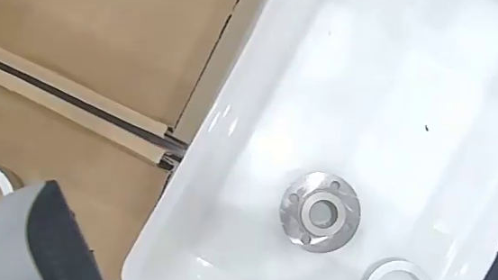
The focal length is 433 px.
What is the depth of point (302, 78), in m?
0.306
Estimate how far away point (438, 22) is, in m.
0.310
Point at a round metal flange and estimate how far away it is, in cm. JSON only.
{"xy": [319, 214], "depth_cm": 29.7}
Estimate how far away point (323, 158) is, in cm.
30.7
